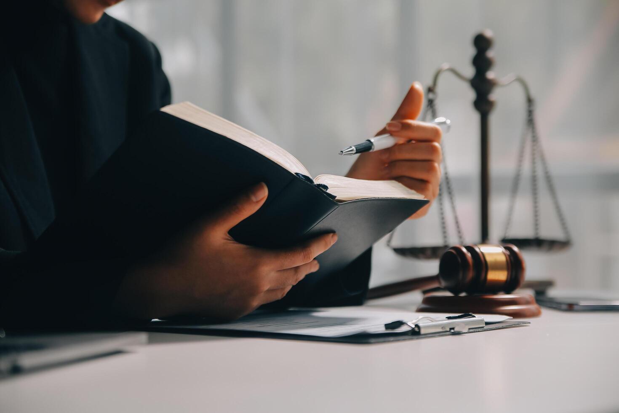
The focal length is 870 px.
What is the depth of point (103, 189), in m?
0.650
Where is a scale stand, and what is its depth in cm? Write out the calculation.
Position in the image: (532, 242)
Opposite edges: (472, 309), (492, 35)
Apparent span = sqrt((492 - 472)^2 + (309 - 35)^2) = 275 px
Real span ≈ 33.5 cm
Distance from the camera = focal length * real span / apparent span = 870 * 33.5 / 275 = 106.0 cm
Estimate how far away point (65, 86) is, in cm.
101.8
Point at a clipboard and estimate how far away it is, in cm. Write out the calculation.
Position in the image: (357, 337)
Opposite edges: (147, 328), (524, 325)
Apparent span = sqrt((524 - 147)^2 + (328 - 325)^2) = 377 px
Real span ≈ 28.8 cm
Distance from the camera = focal length * real span / apparent span = 870 * 28.8 / 377 = 66.5 cm
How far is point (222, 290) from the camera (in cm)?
71.9
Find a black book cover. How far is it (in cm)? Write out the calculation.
Position in the image: (196, 189)
Opposite edges: (78, 195), (425, 204)
Apparent span = sqrt((425 - 78)^2 + (204 - 195)^2) = 347 px
Real span ≈ 26.5 cm
Distance from the camera = focal length * real span / apparent span = 870 * 26.5 / 347 = 66.4 cm
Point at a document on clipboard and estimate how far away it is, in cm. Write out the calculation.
Position in the image: (344, 325)
Opposite edges: (149, 325), (526, 323)
Apparent span = sqrt((526 - 149)^2 + (325 - 323)^2) = 377 px
Real span ≈ 29.6 cm
Distance from the camera = focal length * real span / apparent span = 870 * 29.6 / 377 = 68.3 cm
